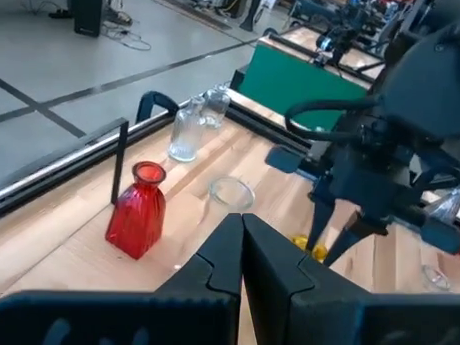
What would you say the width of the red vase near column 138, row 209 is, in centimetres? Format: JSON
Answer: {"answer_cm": 5.8}
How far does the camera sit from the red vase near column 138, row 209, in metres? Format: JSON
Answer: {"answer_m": 0.364}
